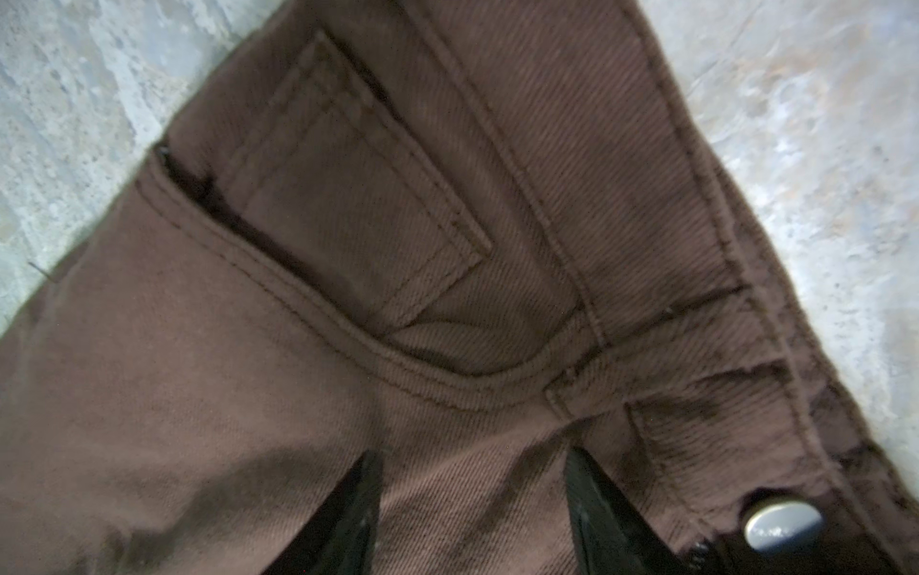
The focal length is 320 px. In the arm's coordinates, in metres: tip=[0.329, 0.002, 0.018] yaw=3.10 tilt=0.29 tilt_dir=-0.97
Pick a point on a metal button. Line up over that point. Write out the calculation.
Metal button: at (780, 523)
Spot straight below the gripper: (469, 459)
Error right in the picture ~ 0.082 m
Error up in the picture ~ -0.005 m
Picture right, in the arm's axes = (cos(yaw), sin(yaw)) = (cos(3.10), sin(3.10)) = (-0.999, 0.042)
Picture up, in the arm's axes = (-sin(yaw), cos(yaw)) = (-0.042, -0.999)
Move = error right * picture right + error up * picture up = 0.082 * (-0.999, 0.042) + (-0.005) * (-0.042, -0.999) = (-0.082, 0.008) m
New position = tip + move = (0.329, 0.002) + (-0.082, 0.008) = (0.247, 0.010) m
Distance to move = sqrt((-0.082)**2 + 0.008**2) = 0.082 m
Already lined up (within 0.02 m)? 0.082 >= 0.02, so no
